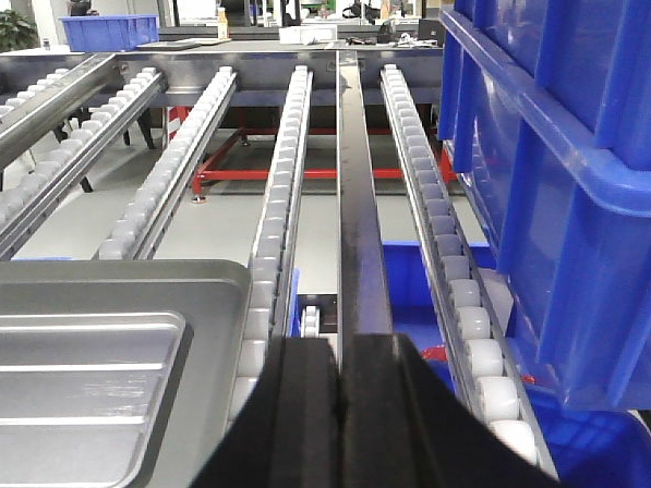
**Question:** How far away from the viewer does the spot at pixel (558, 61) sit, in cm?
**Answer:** ~33.7 cm

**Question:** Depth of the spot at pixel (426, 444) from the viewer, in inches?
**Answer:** ~3.0 in

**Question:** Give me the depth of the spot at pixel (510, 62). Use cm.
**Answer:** ~41.8 cm

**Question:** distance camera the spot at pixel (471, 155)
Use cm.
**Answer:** ~60.0 cm

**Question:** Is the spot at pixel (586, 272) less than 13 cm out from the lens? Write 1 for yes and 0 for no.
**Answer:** 0

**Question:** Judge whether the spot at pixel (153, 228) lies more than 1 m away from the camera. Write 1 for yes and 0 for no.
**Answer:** 0

